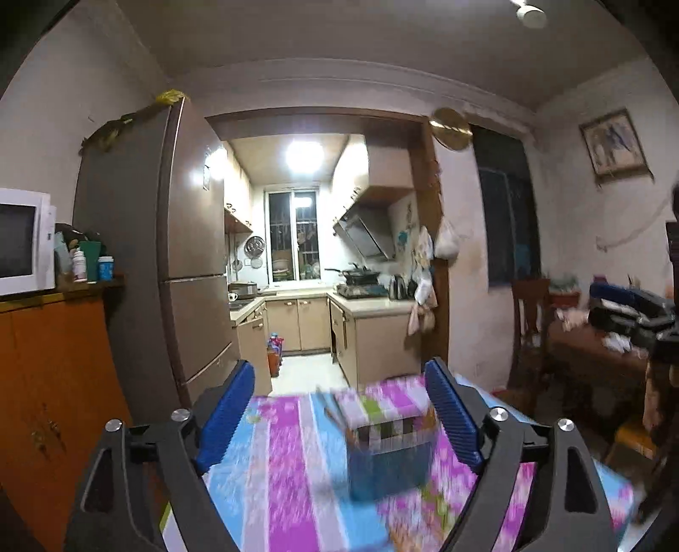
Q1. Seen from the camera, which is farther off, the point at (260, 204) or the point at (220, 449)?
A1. point at (260, 204)

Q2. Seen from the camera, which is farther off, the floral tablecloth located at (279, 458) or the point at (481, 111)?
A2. point at (481, 111)

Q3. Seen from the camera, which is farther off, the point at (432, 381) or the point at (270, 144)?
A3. point at (270, 144)

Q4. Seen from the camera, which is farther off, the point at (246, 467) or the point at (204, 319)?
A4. point at (204, 319)

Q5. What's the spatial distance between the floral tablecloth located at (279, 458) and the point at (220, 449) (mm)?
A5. 485

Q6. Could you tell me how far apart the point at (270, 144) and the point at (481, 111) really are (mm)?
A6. 1993

